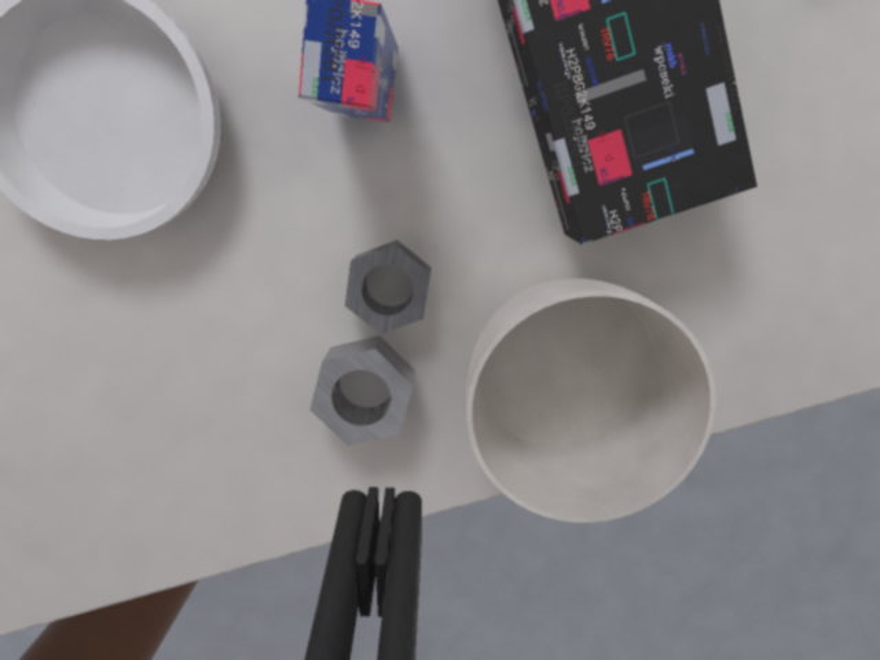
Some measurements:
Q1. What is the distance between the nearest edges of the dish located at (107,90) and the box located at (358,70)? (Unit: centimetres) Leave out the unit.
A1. 4.2

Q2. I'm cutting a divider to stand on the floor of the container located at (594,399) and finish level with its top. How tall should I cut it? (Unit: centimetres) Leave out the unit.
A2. 4.9

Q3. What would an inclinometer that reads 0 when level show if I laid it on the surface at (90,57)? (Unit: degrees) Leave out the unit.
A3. 0

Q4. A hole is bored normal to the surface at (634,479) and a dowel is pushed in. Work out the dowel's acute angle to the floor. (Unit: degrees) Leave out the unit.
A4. 3

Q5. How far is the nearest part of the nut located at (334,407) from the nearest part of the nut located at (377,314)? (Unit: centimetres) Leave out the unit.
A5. 0.5

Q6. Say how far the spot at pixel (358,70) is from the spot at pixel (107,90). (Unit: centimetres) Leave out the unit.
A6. 12.5

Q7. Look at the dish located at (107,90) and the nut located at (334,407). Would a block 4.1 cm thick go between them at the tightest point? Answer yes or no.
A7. yes

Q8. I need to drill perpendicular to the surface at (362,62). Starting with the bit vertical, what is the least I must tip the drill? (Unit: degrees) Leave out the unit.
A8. 0

